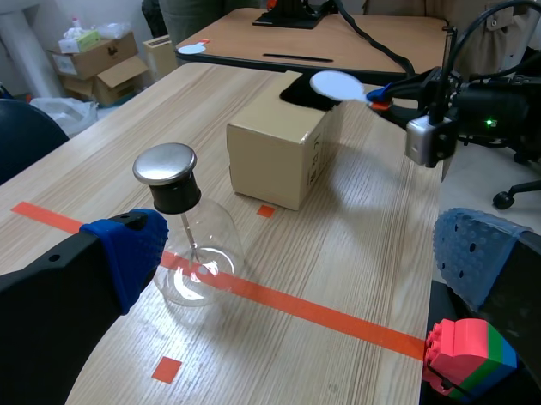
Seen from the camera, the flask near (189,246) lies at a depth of 29.5 cm.
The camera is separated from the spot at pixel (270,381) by 28.5 cm.
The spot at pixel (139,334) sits 31.8 cm from the camera.
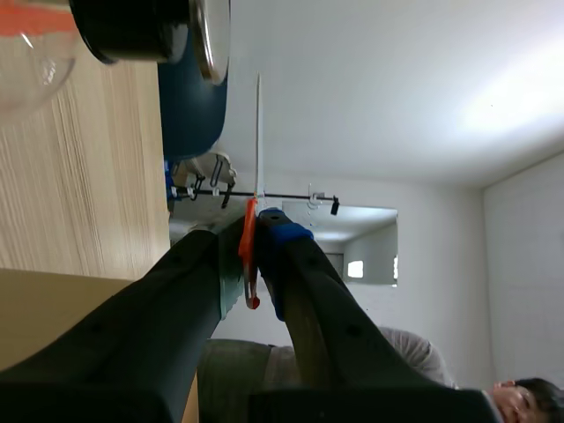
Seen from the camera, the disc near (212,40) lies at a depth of 10.9 cm.
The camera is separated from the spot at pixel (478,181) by 222.9 cm.
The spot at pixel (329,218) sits 245.3 cm from the camera.
